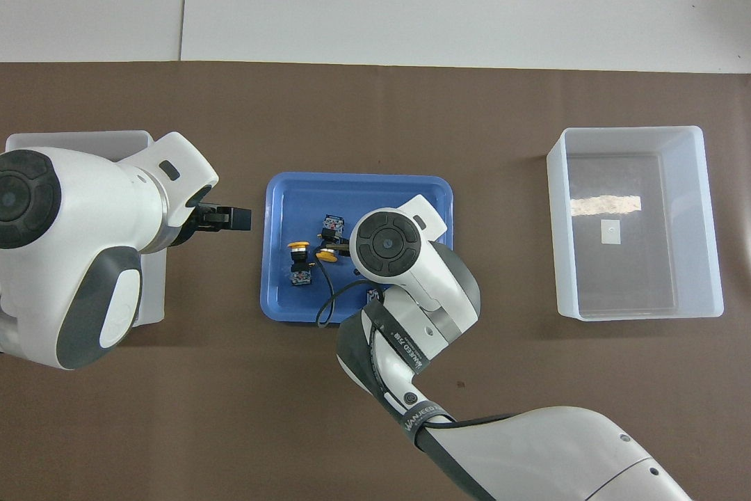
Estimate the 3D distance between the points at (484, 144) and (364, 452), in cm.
60.5
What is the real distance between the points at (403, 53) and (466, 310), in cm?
60.5
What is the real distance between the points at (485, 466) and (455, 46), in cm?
79.0
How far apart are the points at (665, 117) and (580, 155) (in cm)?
19.3
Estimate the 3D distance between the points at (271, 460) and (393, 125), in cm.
64.9
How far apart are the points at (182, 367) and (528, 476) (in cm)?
65.6
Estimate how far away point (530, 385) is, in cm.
85.2
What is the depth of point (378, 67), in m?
0.931
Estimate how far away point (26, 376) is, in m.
0.836
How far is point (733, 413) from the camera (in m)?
0.849
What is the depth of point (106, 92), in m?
0.924
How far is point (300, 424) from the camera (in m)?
0.839
